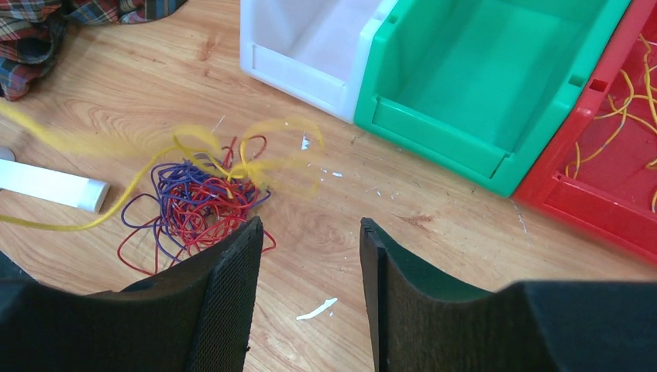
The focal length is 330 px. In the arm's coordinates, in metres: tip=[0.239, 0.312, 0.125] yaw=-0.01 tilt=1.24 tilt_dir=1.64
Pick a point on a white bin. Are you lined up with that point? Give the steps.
White bin: pixel (307, 38)
Going straight down, the gripper lands at: (353, 261)
Error right in the image ≈ -0.037 m
Error up in the image ≈ 0.216 m
Image right, in the arm's axes = (cos(yaw), sin(yaw)) = (cos(-0.01), sin(-0.01)) = (1.000, -0.010)
Image up, in the arm's axes = (-sin(yaw), cos(yaw)) = (0.010, 1.000)
Move = error right × image right + error up × image up = -0.037 × (1.000, -0.010) + 0.216 × (0.010, 1.000) = (-0.035, 0.216) m
Target = tip + move = (0.239, 0.312) + (-0.035, 0.216) = (0.204, 0.528) m
Length of the move = √((-0.035)² + 0.216²) = 0.219 m
Lined up (within 0.02 m)? 0.219 ≥ 0.02, so no
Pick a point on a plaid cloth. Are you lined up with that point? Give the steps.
Plaid cloth: pixel (35, 19)
Going straight down, the gripper lands at: (353, 261)
Error right in the image ≈ -0.329 m
Error up in the image ≈ 0.260 m
Image right, in the arm's axes = (cos(yaw), sin(yaw)) = (cos(-0.01), sin(-0.01)) = (1.000, -0.010)
Image up, in the arm's axes = (-sin(yaw), cos(yaw)) = (0.010, 1.000)
Move = error right × image right + error up × image up = -0.329 × (1.000, -0.010) + 0.260 × (0.010, 1.000) = (-0.326, 0.263) m
Target = tip + move = (0.239, 0.312) + (-0.326, 0.263) = (-0.087, 0.575) m
Length of the move = √((-0.326)² + 0.263²) = 0.419 m
Lined up (within 0.02 m)? 0.419 ≥ 0.02, so no
